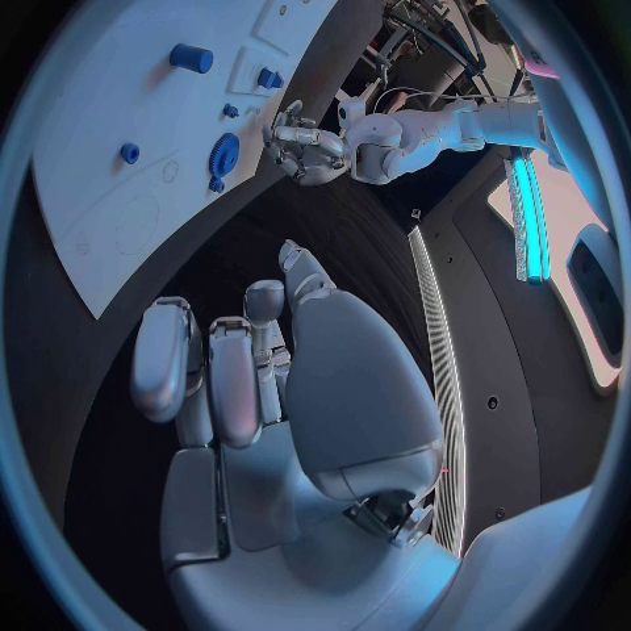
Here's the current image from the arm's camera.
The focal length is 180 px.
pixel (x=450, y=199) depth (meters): 2.33
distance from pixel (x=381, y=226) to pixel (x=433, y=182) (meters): 1.63
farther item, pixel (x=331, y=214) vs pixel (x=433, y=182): pixel (x=433, y=182)
